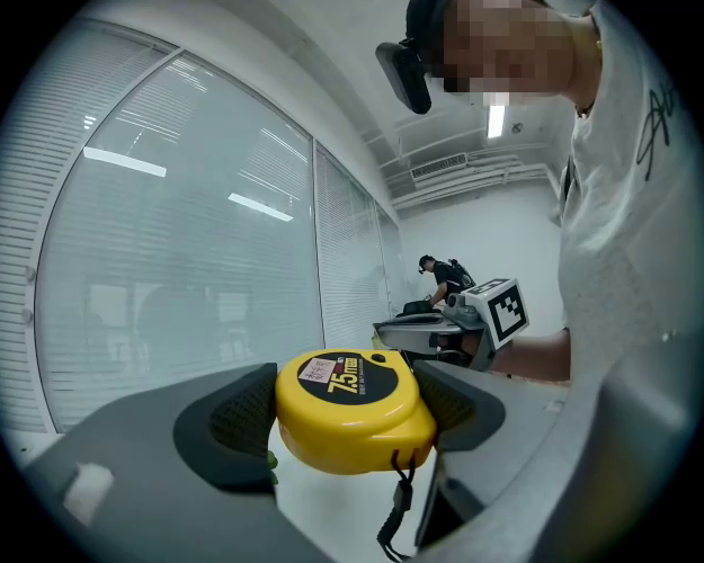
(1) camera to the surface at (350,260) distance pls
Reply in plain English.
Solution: The camera depth at the surface at (350,260) is 123.6 cm.
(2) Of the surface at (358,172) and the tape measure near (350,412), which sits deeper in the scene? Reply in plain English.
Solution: Of the surface at (358,172) and the tape measure near (350,412), the one sitting further away is the surface at (358,172).
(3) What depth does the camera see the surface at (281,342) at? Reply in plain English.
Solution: In camera coordinates, the surface at (281,342) has a depth of 64.7 cm.
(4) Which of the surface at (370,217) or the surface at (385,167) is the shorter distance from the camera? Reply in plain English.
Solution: Measured from the camera, the closer of the surface at (370,217) and the surface at (385,167) is the surface at (370,217).
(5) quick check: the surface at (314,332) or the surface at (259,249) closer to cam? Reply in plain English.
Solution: Between the surface at (314,332) and the surface at (259,249), the lens is nearest to the surface at (259,249).
